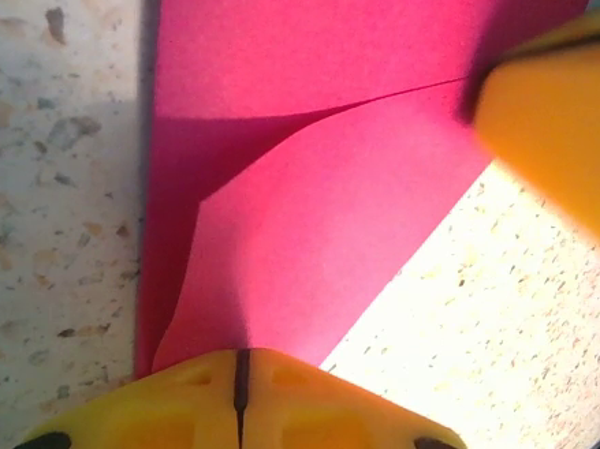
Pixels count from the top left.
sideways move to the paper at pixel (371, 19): right: 18 mm
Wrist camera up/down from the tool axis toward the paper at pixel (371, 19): up
